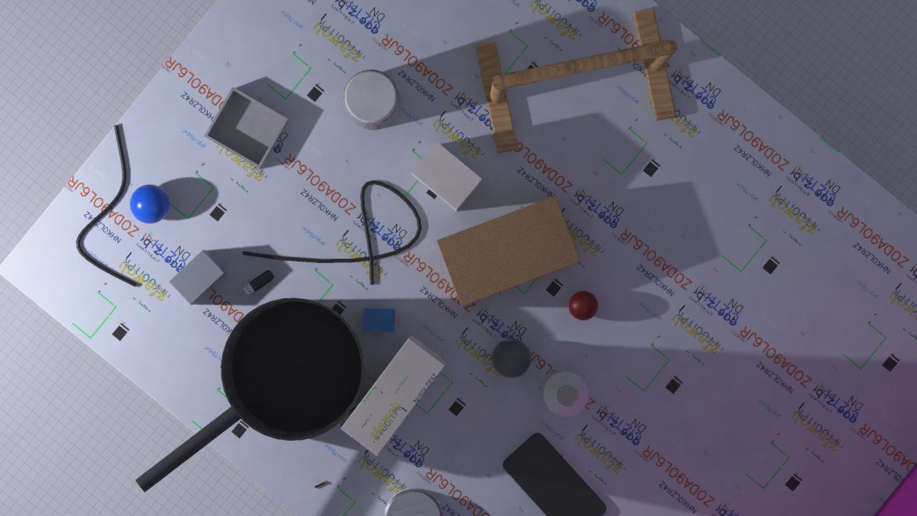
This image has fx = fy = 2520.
pixel 274,375 distance from viewpoint (feet) = 11.9
depth to the phone at 551,480 (feet) = 11.9
viewer distance to pixel 47,311 (feet) = 11.9
measured depth of the jar at 372,99 (feet) = 11.5
depth of the box at 394,395 (feet) = 11.2
measured depth of the ball at 511,357 (feet) = 11.7
pixel 11,50 camera depth (feet) = 14.4
pixel 532,219 depth (from camera) (feet) = 11.7
